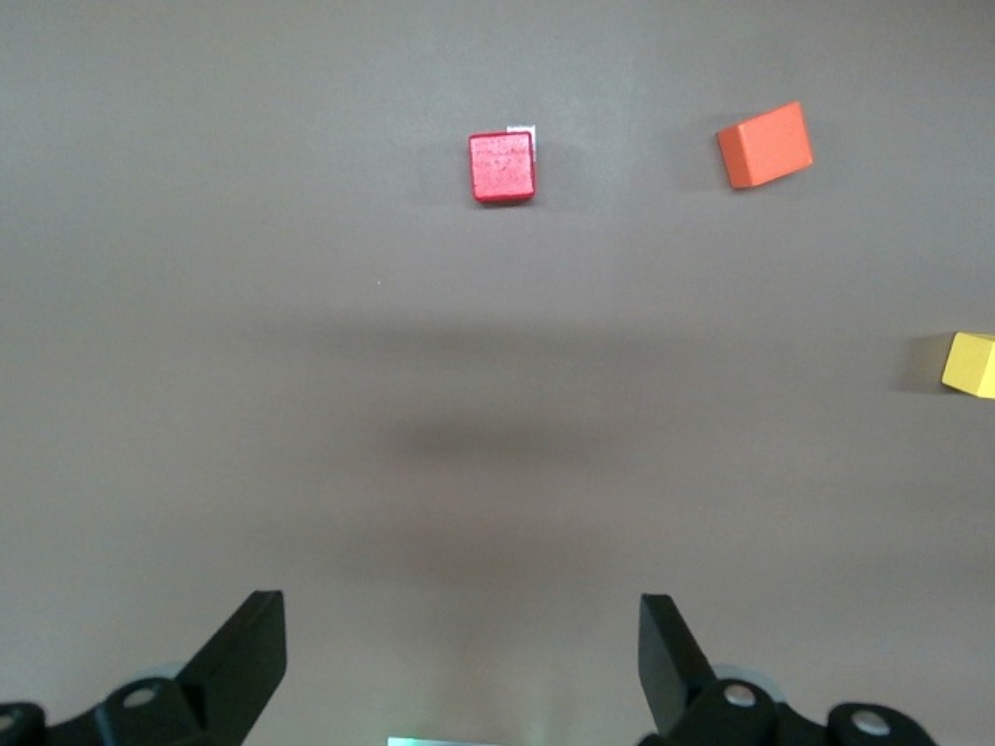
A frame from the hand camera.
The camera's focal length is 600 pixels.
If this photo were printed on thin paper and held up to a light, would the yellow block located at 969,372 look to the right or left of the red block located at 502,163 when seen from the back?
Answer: left
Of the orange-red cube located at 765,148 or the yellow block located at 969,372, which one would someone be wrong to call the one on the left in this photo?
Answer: the yellow block
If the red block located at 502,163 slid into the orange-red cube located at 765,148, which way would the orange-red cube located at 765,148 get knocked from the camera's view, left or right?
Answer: right
